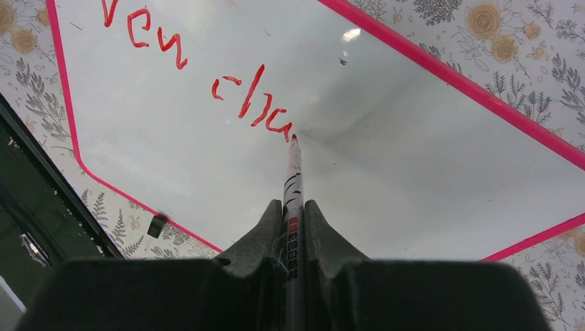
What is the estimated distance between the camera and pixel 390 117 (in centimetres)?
17.0

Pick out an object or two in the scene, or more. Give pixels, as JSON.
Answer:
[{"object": "slim white marker", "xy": [294, 176]}]

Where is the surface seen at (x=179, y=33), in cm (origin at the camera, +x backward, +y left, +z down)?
(-18.2, 7.1, -8.3)

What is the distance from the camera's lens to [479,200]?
183 mm

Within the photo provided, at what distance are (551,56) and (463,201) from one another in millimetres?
298

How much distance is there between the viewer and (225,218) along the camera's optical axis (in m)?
0.292

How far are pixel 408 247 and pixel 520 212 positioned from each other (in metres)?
0.080

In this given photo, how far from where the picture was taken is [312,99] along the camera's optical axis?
0.181 metres

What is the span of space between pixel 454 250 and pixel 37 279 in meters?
0.469

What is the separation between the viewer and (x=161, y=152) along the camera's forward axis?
260 mm

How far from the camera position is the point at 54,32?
21.3 centimetres

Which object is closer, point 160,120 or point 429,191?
point 429,191

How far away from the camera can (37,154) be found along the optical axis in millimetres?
362

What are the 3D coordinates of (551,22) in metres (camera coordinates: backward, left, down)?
(-0.348, -0.301, -0.172)

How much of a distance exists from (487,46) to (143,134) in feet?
1.271

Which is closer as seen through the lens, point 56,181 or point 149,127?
point 149,127

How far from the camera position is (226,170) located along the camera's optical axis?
0.247 meters

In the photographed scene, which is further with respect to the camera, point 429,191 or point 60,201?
point 60,201
